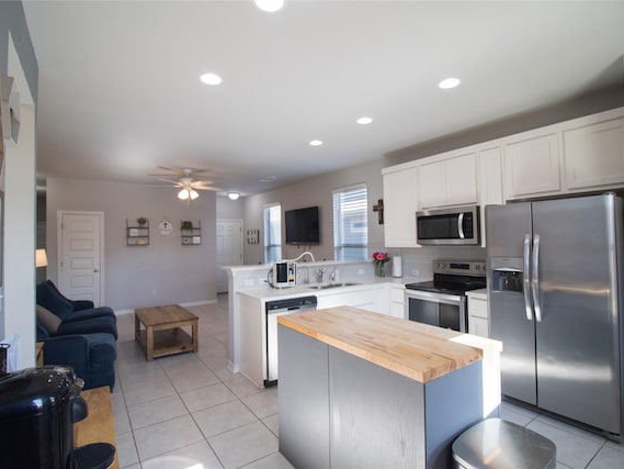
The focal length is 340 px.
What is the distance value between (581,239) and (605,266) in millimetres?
223

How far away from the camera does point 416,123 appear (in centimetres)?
360

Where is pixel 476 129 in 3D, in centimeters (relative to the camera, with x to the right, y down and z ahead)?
(188, -120, 383)

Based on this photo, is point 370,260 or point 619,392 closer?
point 619,392

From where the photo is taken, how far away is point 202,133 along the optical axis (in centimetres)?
376

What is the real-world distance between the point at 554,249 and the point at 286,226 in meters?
5.24

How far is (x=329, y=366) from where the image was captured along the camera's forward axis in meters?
1.76

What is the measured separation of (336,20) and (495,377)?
6.64 feet

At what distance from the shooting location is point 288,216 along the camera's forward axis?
7.10 meters

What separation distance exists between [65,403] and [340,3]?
2014mm

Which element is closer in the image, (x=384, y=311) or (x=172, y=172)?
(x=384, y=311)

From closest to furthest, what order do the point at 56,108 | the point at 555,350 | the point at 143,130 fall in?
1. the point at 555,350
2. the point at 56,108
3. the point at 143,130

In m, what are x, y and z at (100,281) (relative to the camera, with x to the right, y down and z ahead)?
(-4.10, 0.91, 6.49)

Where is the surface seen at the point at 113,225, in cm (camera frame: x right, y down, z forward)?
(-395, -17, 666)

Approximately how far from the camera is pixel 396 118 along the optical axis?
3.43 meters

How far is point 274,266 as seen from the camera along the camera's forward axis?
375 cm

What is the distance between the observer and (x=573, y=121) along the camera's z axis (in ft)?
9.12

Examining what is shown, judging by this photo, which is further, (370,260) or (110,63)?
(370,260)

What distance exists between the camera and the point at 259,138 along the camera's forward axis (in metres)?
4.00

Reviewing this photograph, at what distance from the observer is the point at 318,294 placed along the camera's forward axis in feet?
11.6

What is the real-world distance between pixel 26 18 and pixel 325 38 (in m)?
1.65

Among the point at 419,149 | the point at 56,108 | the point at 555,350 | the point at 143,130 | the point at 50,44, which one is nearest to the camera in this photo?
the point at 50,44

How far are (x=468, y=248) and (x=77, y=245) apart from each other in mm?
6724
